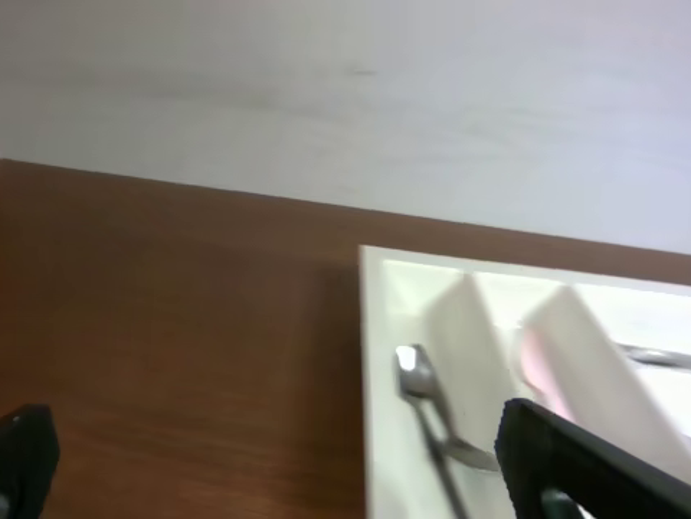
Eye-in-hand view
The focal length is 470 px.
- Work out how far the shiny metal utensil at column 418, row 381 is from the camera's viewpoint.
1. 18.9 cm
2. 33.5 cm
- 2. 33.5 cm
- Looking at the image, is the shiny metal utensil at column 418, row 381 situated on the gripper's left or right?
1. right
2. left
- 1. right
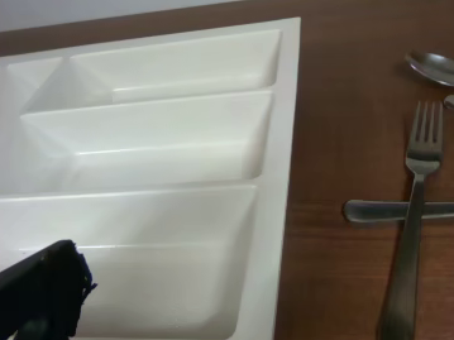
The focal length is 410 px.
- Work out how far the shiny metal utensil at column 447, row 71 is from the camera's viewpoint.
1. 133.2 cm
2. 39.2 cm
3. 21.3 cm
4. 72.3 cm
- 2. 39.2 cm
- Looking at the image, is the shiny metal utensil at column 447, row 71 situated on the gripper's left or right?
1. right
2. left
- 1. right
